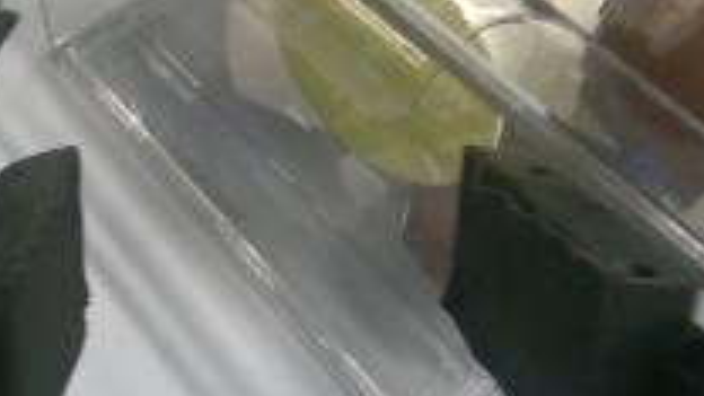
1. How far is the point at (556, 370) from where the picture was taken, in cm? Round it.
~8 cm.
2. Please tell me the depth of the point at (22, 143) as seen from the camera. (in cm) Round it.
~19 cm.
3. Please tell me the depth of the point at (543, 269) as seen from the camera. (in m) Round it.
~0.08 m.
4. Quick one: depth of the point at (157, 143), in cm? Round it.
~20 cm.
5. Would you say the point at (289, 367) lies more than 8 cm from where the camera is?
Yes.
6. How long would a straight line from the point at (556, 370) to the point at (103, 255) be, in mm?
~129 mm.
